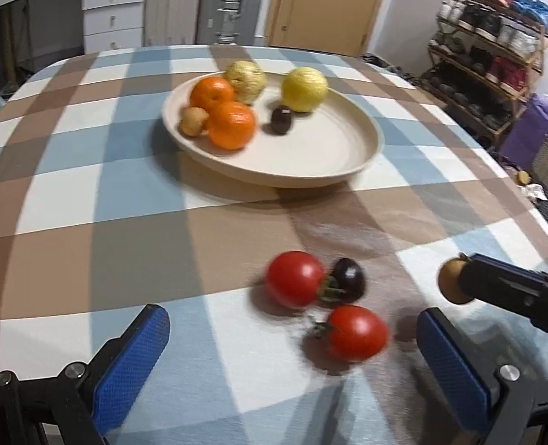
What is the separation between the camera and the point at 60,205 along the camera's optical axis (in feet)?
0.57

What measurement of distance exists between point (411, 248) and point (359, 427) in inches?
5.21

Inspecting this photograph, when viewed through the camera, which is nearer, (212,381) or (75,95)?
(212,381)

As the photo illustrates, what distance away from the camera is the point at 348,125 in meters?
0.30

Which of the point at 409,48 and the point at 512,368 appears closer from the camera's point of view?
the point at 512,368

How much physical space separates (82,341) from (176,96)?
0.22 metres

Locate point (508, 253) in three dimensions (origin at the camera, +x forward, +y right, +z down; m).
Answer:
(0.218, 0.222, 0.031)

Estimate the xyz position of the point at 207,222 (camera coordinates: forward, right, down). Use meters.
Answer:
(0.189, -0.043, 0.000)

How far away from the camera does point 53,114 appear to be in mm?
253

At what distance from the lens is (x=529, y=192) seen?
2.167 feet

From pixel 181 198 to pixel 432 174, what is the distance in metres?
0.25

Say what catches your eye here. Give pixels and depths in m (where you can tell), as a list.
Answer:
- cream plate (348, 170)
- shoe rack (494, 39): 0.979 m
- dark round fruit (348, 279): 0.151 m

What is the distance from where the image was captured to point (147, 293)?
5.82 inches

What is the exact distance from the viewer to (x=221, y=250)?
0.18 m

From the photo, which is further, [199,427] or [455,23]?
[455,23]

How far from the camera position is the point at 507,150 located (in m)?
1.09

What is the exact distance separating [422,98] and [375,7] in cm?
224.7

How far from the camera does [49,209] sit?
0.17 metres
